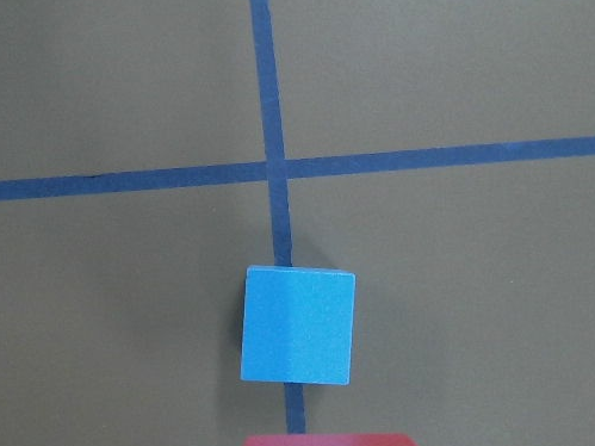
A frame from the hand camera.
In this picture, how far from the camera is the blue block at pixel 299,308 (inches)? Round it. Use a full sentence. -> In this image, the depth of the blue block at pixel 299,308 is roughly 9 in.
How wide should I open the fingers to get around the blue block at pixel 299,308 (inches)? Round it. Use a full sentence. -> Measured across, the blue block at pixel 299,308 comes to 2 in.
